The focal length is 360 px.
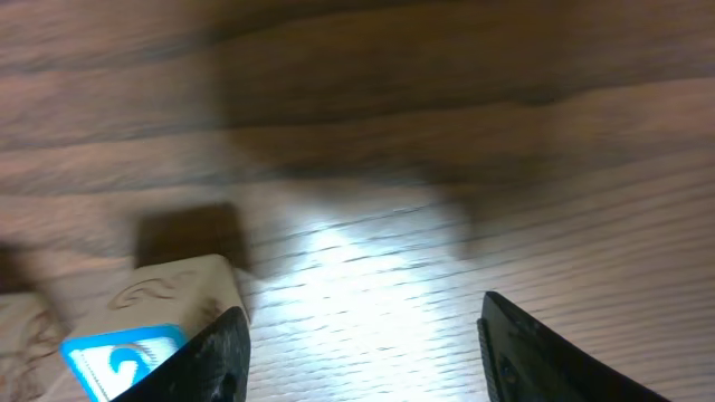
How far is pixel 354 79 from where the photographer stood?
91mm

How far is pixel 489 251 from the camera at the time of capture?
4.26 inches

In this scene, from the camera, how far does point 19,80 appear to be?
0.089m

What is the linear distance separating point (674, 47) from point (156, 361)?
145 mm

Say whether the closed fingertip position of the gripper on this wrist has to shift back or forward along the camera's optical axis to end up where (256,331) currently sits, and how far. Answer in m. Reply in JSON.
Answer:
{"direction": "forward", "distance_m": 0.022}

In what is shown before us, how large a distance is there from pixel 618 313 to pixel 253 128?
12.7 centimetres

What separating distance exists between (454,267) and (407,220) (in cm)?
2.2

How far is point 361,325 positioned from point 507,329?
5.1cm

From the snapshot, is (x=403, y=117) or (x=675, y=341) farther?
(x=675, y=341)

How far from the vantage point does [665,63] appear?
0.090m

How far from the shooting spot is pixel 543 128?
96mm

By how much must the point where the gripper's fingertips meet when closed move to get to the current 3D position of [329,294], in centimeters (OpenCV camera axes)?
(-0.8, -0.5, 1.8)

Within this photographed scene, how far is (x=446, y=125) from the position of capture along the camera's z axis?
0.095m

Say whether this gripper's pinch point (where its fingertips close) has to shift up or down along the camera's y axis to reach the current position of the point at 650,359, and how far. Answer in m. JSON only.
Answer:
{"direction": "down", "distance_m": 0.020}

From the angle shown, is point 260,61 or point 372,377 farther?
point 372,377

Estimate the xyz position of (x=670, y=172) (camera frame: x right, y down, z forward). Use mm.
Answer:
(89, -8, 100)

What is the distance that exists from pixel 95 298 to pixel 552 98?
5.70 inches

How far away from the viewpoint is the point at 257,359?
12.1 centimetres

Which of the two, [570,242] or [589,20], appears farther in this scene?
[570,242]

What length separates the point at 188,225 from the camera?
0.103 m

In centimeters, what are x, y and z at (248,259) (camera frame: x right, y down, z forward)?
(-3.1, 1.8, 10.8)

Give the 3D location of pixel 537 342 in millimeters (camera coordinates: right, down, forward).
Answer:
(34, 27, 67)

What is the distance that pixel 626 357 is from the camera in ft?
0.405

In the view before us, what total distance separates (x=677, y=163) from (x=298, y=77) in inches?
4.17

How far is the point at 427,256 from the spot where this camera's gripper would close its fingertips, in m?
0.031
